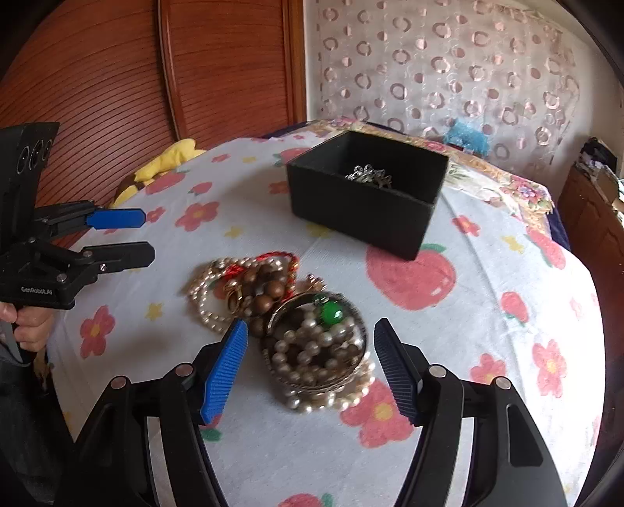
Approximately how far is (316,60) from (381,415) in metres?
2.449

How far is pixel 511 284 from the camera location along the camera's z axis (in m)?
0.164

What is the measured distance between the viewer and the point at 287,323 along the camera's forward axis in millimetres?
139

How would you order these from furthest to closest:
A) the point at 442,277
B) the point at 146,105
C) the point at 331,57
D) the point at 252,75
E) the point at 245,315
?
the point at 331,57 > the point at 252,75 > the point at 146,105 > the point at 442,277 > the point at 245,315

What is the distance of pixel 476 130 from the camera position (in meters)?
1.339

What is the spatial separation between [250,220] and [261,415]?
18.0cm

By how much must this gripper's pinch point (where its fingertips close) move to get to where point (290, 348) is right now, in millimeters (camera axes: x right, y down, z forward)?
(-12, 11, -2)

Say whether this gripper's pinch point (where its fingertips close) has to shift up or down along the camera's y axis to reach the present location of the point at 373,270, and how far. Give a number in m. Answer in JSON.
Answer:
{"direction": "up", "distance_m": 0.031}

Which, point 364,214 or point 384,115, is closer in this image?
point 364,214

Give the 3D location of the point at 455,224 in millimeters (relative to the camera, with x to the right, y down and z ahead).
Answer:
(154, -41, 221)

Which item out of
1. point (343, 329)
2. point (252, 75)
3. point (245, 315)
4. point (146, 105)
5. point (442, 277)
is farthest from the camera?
point (252, 75)

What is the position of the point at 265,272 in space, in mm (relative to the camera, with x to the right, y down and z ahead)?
(-32, 7, 167)

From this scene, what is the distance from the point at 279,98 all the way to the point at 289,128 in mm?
194

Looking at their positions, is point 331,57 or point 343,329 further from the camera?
point 331,57

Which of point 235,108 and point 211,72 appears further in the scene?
point 235,108

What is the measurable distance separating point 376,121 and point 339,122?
814mm

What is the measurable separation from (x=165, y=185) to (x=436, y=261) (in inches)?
15.20

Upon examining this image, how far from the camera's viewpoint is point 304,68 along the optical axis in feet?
5.568

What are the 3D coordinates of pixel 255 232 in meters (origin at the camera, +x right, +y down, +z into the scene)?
(-0.052, -0.029, 0.223)

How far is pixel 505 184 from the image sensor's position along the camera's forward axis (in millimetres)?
855

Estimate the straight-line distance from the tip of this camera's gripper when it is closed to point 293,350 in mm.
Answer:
16

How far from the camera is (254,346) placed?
5.77 inches

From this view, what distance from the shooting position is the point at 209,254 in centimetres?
20.5

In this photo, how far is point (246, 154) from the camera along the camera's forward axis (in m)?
0.366

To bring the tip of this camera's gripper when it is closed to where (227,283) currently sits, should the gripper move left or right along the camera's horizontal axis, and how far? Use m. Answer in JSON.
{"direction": "left", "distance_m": 0.062}

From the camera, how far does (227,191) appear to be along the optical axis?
282 millimetres

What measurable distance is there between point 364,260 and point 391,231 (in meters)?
0.033
